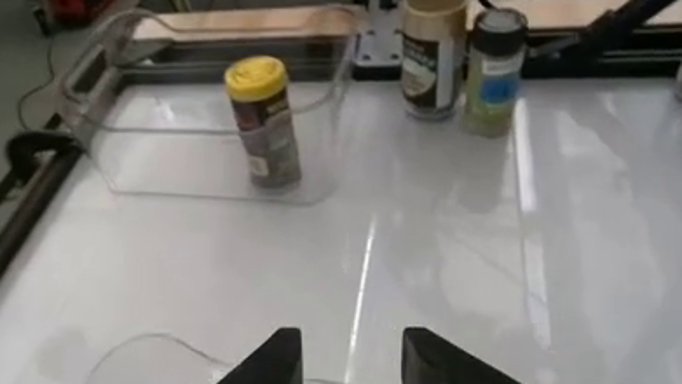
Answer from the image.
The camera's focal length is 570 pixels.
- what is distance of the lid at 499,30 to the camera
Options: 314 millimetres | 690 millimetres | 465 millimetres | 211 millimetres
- 465 millimetres
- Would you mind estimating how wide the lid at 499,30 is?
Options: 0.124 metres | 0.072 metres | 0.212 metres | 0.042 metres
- 0.042 metres
